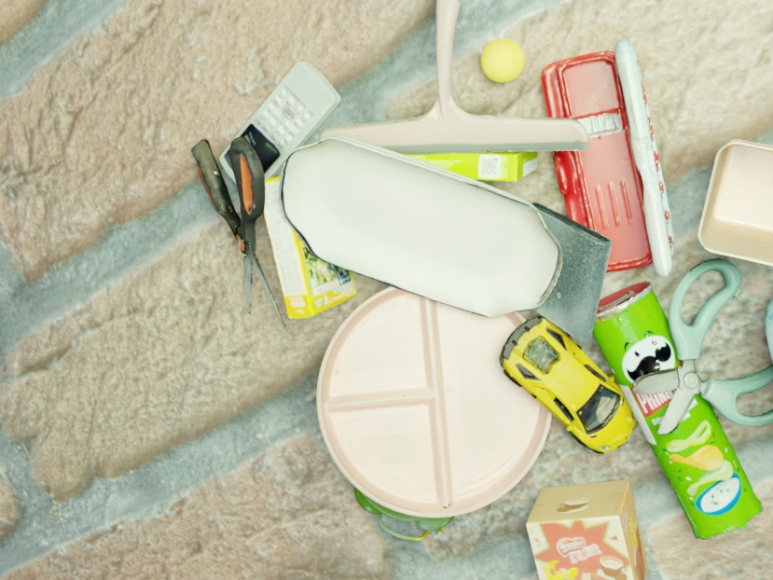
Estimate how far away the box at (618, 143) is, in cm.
75.0
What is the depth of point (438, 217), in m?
0.76
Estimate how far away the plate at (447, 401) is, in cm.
83.6
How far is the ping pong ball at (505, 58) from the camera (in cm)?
78.9
